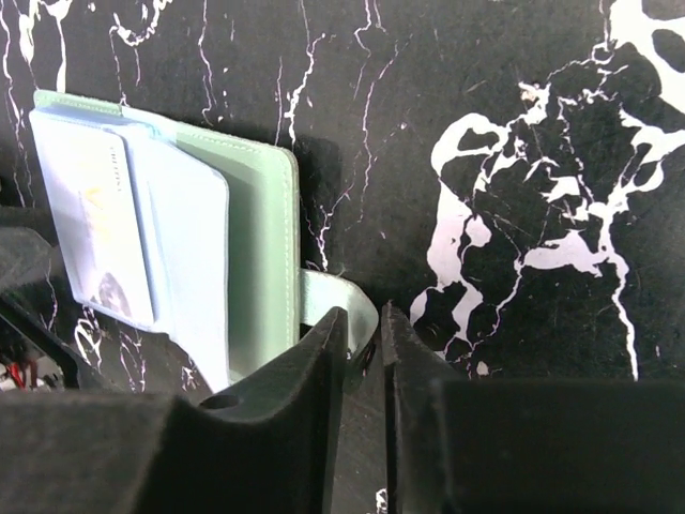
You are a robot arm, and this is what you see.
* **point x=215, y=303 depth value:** 17.8 cm
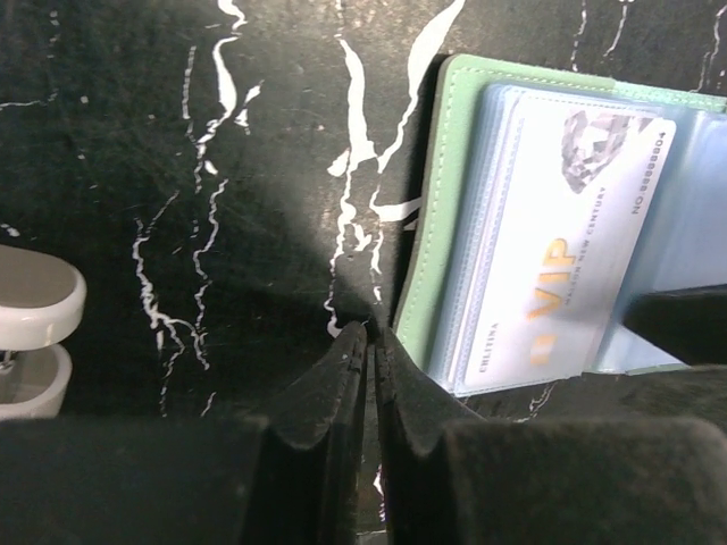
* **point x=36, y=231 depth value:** 11.2 cm
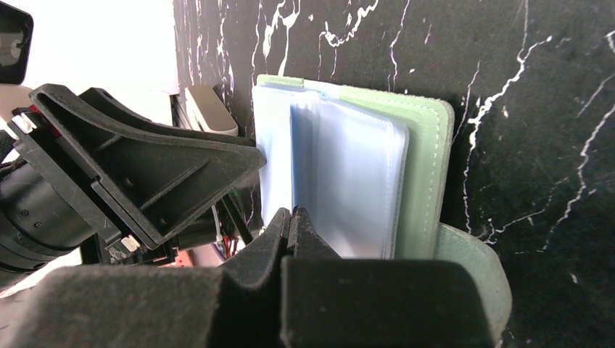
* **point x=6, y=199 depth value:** 17.3 cm
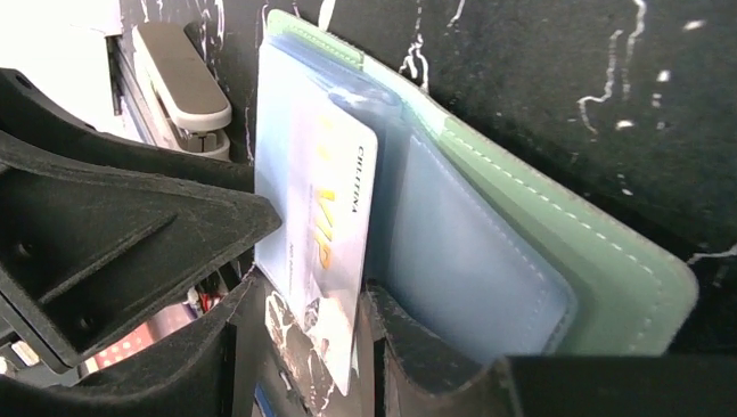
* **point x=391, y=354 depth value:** 8.4 cm
